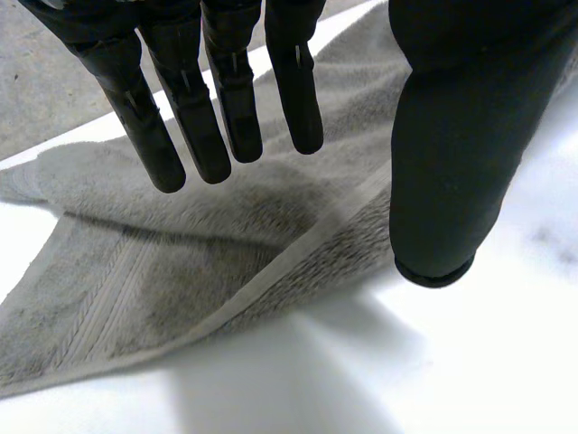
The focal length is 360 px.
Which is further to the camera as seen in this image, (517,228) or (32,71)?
(32,71)

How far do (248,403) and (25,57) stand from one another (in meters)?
0.613

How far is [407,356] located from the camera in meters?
0.217

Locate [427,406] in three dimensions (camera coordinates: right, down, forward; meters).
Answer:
(0.078, 0.105, 0.198)

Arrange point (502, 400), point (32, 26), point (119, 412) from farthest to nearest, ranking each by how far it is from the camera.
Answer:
point (32, 26), point (119, 412), point (502, 400)

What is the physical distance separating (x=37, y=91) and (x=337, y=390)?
2.076ft

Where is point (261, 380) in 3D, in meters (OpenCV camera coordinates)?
(-0.018, 0.103, 0.227)

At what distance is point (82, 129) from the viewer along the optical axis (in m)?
0.594

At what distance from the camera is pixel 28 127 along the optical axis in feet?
1.875

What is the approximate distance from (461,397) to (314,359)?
0.087 meters

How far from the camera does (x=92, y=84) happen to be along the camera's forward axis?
59.7cm

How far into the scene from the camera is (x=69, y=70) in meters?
0.572

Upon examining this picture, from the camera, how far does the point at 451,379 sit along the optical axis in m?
0.205

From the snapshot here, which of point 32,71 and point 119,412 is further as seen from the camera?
point 32,71

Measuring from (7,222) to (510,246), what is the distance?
0.502 m

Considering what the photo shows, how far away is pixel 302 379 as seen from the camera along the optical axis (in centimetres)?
22.2

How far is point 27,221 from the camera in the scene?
15.52 inches

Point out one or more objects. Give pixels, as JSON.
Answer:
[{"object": "towel", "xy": [181, 262]}]
